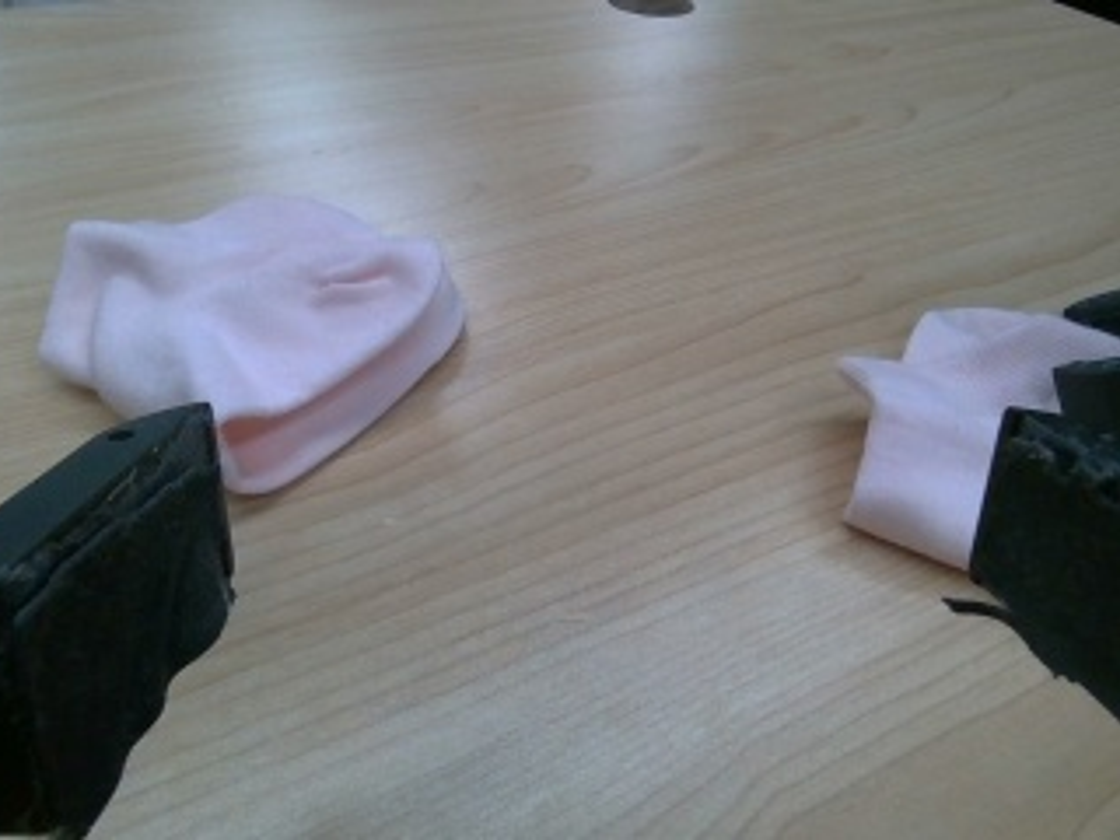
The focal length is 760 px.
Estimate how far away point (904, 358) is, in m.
0.201
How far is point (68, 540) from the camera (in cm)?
6.3
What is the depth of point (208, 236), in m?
0.196
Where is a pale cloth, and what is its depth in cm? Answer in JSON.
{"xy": [260, 309], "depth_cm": 18.0}
